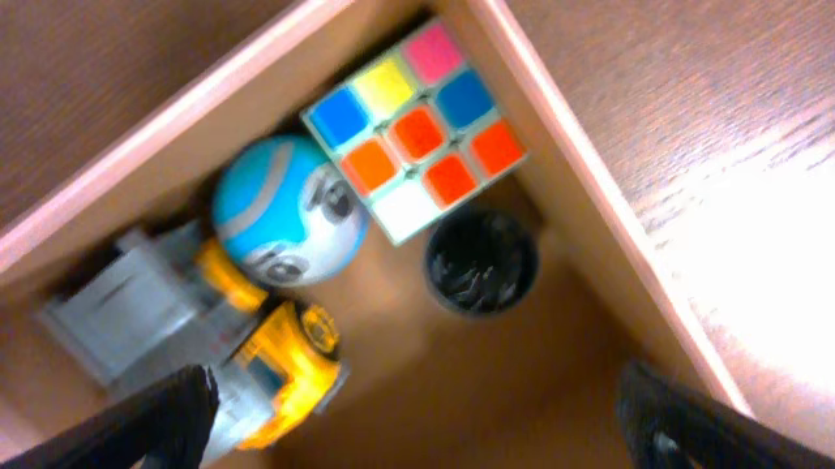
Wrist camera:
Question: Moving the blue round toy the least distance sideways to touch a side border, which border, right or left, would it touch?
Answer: left

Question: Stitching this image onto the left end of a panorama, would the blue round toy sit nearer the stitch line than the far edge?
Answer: no

